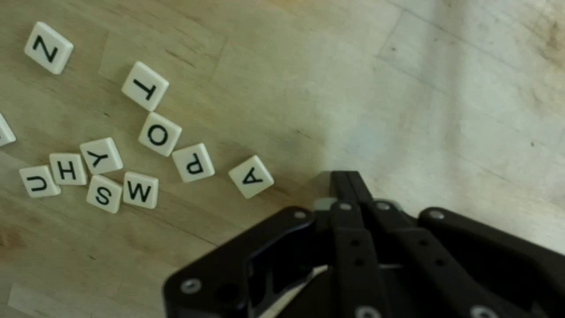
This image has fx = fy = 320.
how far is it pixel (154, 247) to pixel (212, 126)
[millimetres] Number only.
=> 89
Please tell me the depth of pixel (342, 132) as seen from the camera. [millimetres] Number only.
=> 168
What's the as-the-crow-flies distance from pixel (158, 46) to pixel (147, 62), in millimetres? Number only.
=> 11
Need the farther of pixel (154, 247) and pixel (158, 46) from the camera.
=> pixel (154, 247)
Guess how far pixel (473, 87) is from the lens. [millimetres] Number only.
=> 154
Estimate how far from the lens pixel (147, 62) is. [millimetres] Number only.
=> 166
Could you estimate how far pixel (523, 99) is from the camera, in millimetres? Number only.
=> 154
how far between pixel (523, 99) and pixel (473, 87)
[millimetres] Number only.
=> 24
